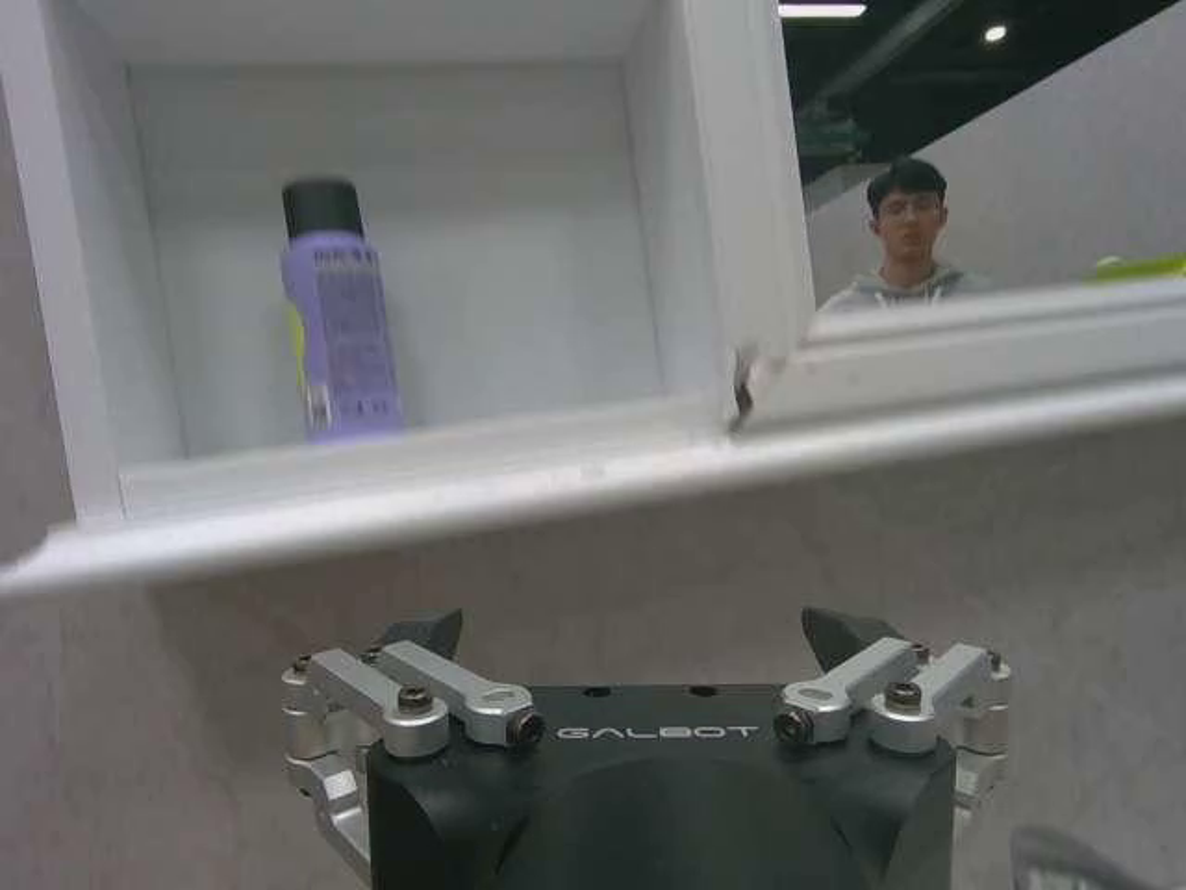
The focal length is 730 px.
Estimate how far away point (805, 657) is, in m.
0.461
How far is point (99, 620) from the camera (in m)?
0.370
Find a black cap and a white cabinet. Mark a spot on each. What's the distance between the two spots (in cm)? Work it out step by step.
Black cap: at (323, 208), depth ≈ 33.1 cm
White cabinet: at (427, 473), depth ≈ 30.4 cm
Offset across the image ≈ 13.1 cm
Depth offset = 33.1 - 30.4 = 2.7 cm
Distance = √(offset across the image² + depth offset²) = √(13.1² + 2.7²) = 13.4 cm
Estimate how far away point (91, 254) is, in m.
0.291
